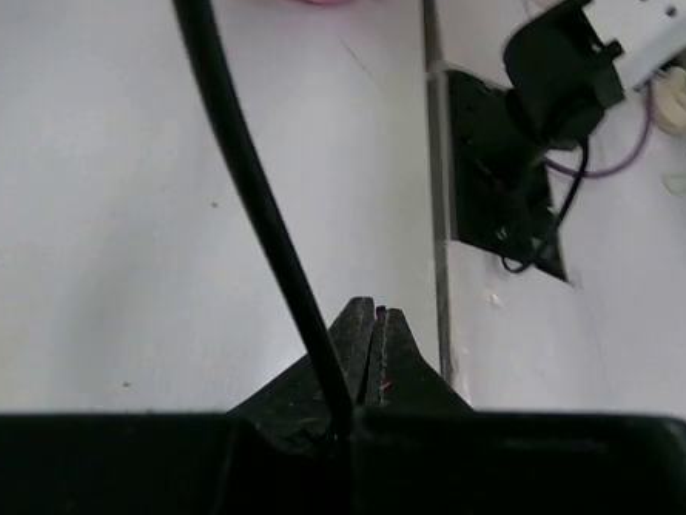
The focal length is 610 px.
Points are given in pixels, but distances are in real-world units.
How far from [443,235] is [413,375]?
0.372m

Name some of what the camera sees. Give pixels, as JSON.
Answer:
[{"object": "thin black cable", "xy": [239, 168]}]

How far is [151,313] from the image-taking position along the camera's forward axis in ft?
1.101

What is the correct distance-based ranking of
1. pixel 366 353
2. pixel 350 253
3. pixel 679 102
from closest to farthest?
1. pixel 366 353
2. pixel 350 253
3. pixel 679 102

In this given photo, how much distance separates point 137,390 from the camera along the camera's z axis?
31.3 centimetres

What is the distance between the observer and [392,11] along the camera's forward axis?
58.6 centimetres

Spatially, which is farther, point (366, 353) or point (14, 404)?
point (14, 404)

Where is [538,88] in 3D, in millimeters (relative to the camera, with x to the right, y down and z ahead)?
(139, -120, 418)

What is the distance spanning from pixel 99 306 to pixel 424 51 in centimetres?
40.2

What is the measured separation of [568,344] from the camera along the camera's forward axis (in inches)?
18.15

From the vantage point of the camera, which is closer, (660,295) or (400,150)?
(400,150)

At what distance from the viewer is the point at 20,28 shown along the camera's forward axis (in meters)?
0.388

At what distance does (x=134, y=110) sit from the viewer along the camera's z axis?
0.396 metres

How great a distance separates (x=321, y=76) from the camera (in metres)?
0.493

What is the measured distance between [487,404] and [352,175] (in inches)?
7.52

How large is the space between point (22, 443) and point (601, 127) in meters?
0.717

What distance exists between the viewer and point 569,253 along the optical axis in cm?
52.3

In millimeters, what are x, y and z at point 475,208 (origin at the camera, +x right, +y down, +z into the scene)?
(107, -39, 481)
